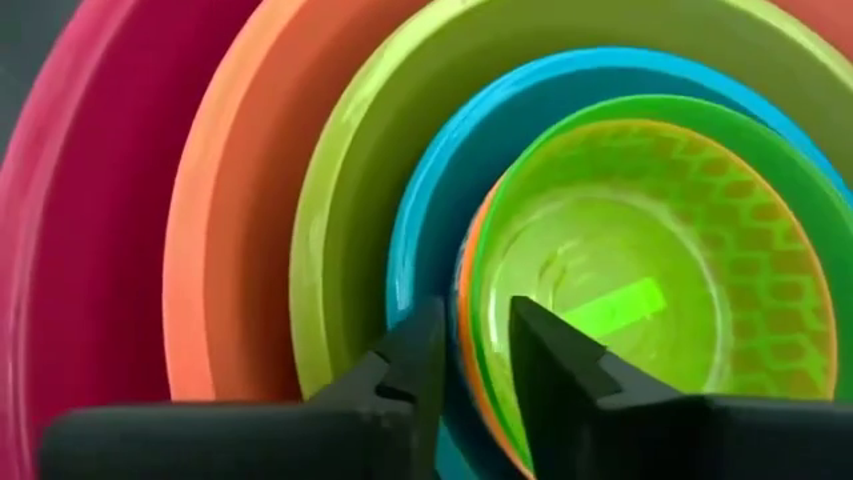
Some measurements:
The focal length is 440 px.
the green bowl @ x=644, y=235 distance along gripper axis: 0.04 m
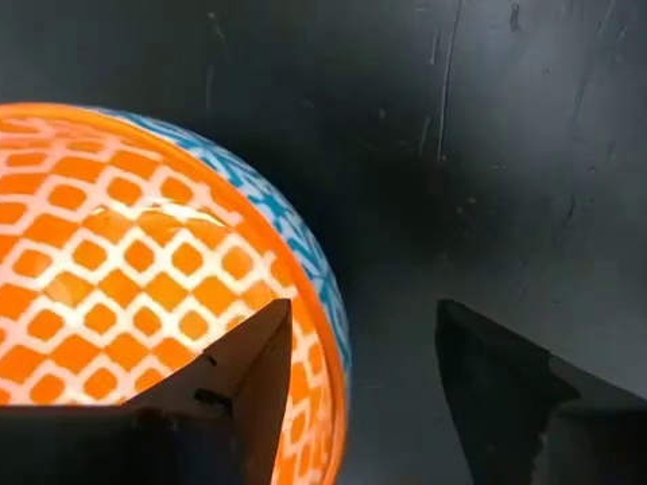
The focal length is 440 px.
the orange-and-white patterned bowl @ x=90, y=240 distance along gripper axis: 0.05 m
